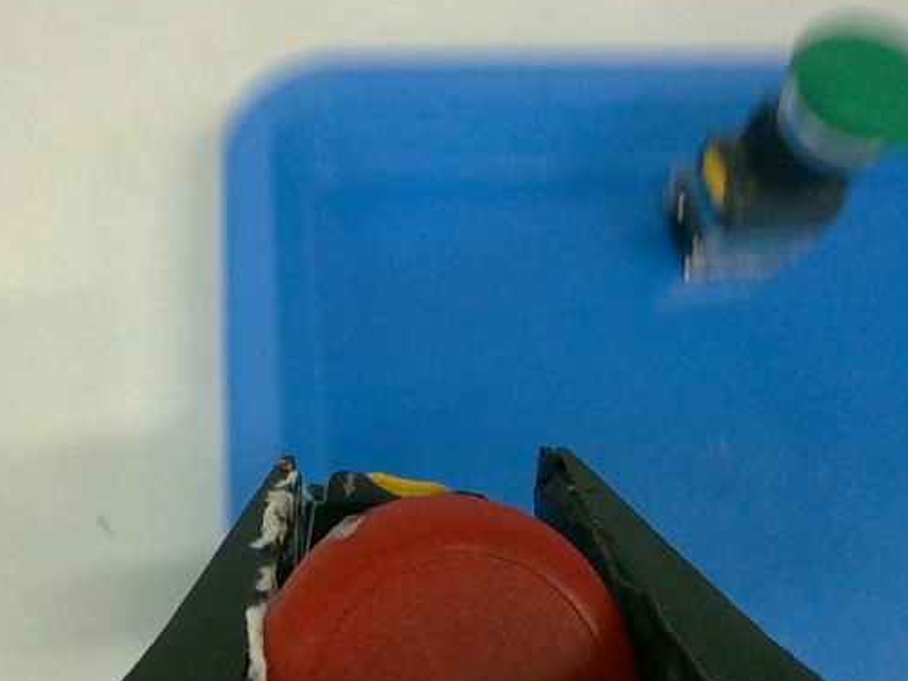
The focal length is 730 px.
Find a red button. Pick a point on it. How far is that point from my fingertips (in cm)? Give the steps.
Where the fingertips would meet: pixel (422, 479), depth ≈ 10.0 cm
Red button: pixel (454, 616), depth ≈ 6.8 cm
Forward = object depth - fingertip depth = 6.8 - 10.0 = -3.2 cm
Right of the fingertips ≈ 0.0 cm
Down from the fingertips ≈ 0.5 cm
Distance = √(forward² + right² + down²) = √((-3.2)² + 0.0² + 0.5²) = 3.2 cm
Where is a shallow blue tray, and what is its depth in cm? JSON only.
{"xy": [458, 296], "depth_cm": 21.7}
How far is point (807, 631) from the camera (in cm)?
18.7
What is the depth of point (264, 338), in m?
0.174
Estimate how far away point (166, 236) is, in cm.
22.0
